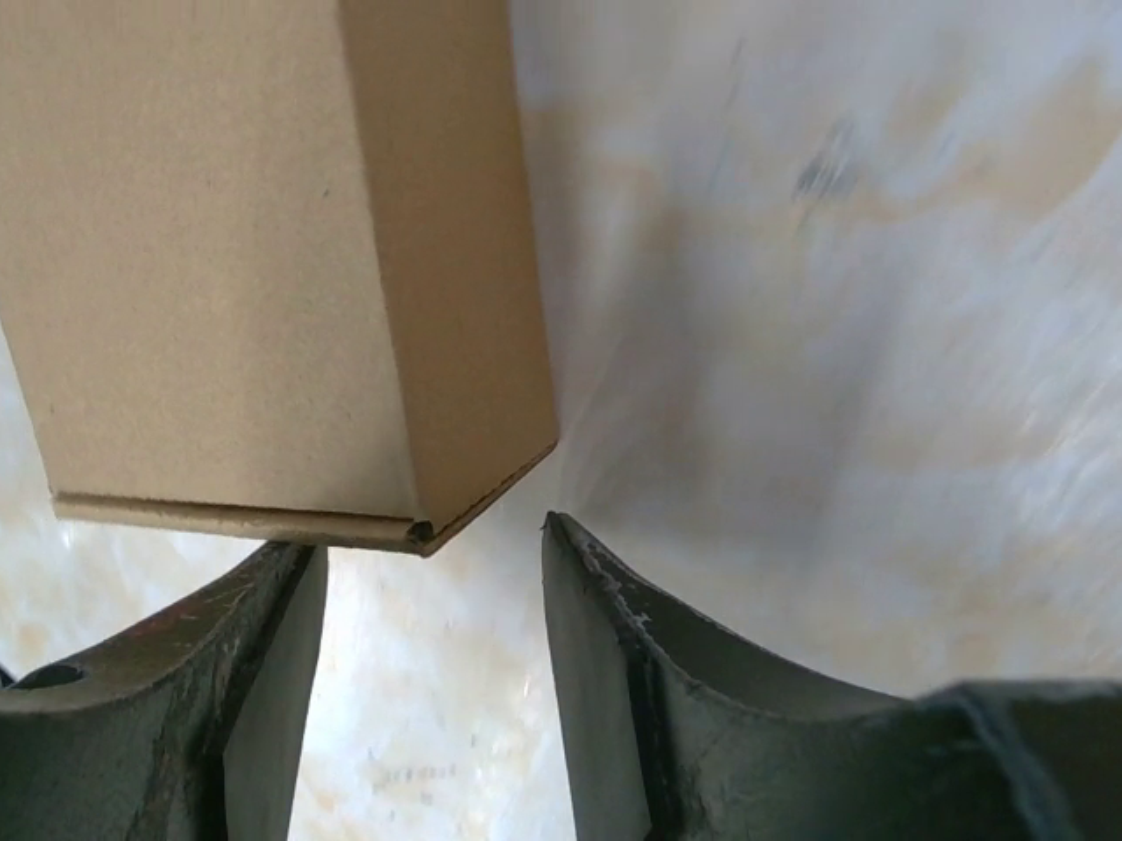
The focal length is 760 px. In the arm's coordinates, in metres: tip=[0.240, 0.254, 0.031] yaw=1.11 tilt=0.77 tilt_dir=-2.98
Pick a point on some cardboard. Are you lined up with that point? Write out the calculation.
Cardboard: at (239, 165)
Where the gripper would land if it went straight down: (475, 502)
Error right in the image ~ -0.007 m
Error up in the image ~ 0.066 m
Image right, in the arm's axes = (cos(yaw), sin(yaw)) = (cos(1.11), sin(1.11)) = (0.445, 0.896)
Image up, in the arm's axes = (-sin(yaw), cos(yaw)) = (-0.896, 0.445)
Move = error right * image right + error up * image up = -0.007 * (0.445, 0.896) + 0.066 * (-0.896, 0.445) = (-0.062, 0.023) m
New position = tip + move = (0.240, 0.254) + (-0.062, 0.023) = (0.178, 0.277) m
Distance to move = sqrt((-0.062)**2 + 0.023**2) = 0.066 m
Lined up (within 0.02 m)? 0.066 >= 0.02, so no
